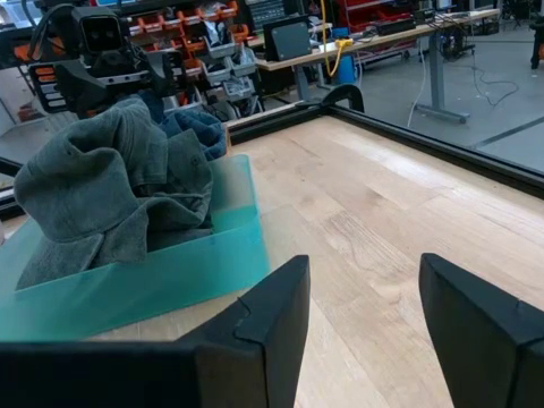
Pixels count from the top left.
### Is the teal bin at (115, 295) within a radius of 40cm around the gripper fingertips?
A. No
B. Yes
B

